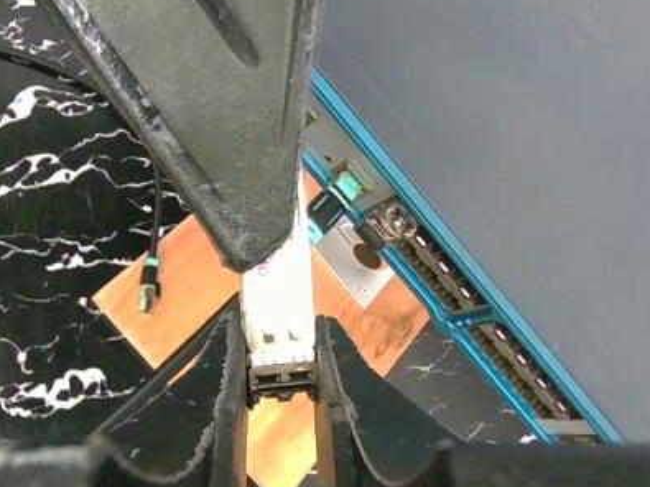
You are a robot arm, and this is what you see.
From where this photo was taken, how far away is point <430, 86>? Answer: 260 millimeters.
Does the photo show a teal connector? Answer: Yes.
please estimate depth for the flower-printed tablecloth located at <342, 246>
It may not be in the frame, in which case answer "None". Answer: None
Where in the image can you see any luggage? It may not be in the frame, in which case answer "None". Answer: None
